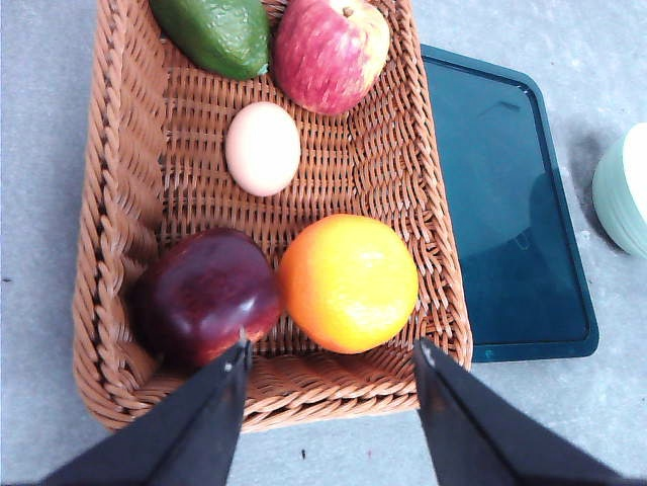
### If the dark green avocado slid steadily leftward across the picture while the red-yellow apple stayed put, would their side-to-side gap shrink at first?
no

### To decrease the gap between the dark purple-red round fruit located at x=206, y=294 and the bright orange round fruit located at x=349, y=281 by moving only the dark purple-red round fruit located at x=206, y=294, do I sweep it left or right in the image?
right

### Numbering them 1 and 2 from the right in this photo, which gets number 1, the dark green avocado or the bright orange round fruit located at x=349, y=281?
the bright orange round fruit

### If this image were shown on a transparent display and viewed from its front, is the dark purple-red round fruit located at x=206, y=294 to the right or left of the red-yellow apple?
left

### If a horizontal line sweeps down the photo from its top edge, which would it touch first, the dark purple-red round fruit located at x=206, y=294 or the dark green avocado?
the dark green avocado

